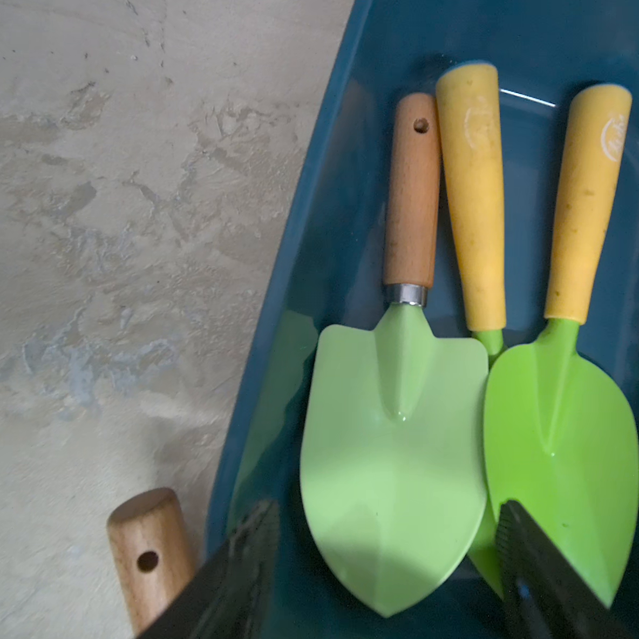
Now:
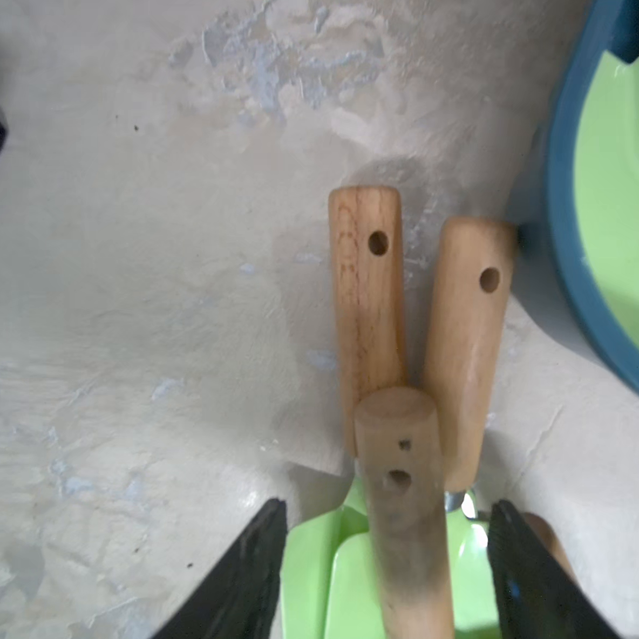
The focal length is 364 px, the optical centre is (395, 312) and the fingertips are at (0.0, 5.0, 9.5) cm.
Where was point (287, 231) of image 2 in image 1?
[109, 508]
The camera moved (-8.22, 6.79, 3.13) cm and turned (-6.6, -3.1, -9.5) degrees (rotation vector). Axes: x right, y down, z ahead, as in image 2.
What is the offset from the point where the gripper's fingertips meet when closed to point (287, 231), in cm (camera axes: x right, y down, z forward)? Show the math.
Match in image 1: (109, 508)
Lens distortion: small, but non-square pixels can throw off triangulation
Depth: about 13.6 cm
Right of the camera = (x - centre x) * depth / focal length = (287 - 395) * 13.6 / 364 = -4.0 cm
Down from the camera = (y - centre y) * depth / focal length = (231 - 312) * 13.6 / 364 = -3.0 cm
Offset = (right, down, depth) - fingertips = (-4.0, -3.0, 13.6) - (0.0, 5.0, 9.5) = (-4.0, -8.0, 4.1) cm
If I closed now, would that point be between the fingertips? no
